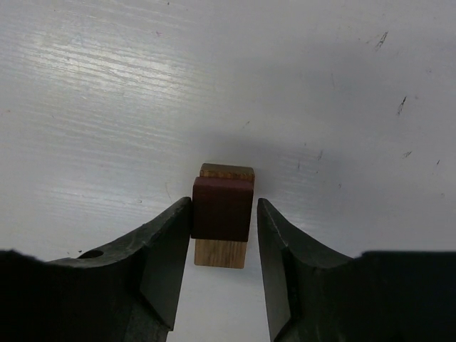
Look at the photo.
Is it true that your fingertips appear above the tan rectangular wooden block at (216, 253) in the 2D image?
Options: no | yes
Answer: yes
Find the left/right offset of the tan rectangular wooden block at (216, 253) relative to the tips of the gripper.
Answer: 0.4 cm to the left
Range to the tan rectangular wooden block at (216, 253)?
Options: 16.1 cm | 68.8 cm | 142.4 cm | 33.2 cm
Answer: 16.1 cm
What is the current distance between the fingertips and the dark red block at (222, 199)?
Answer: 1.1 cm
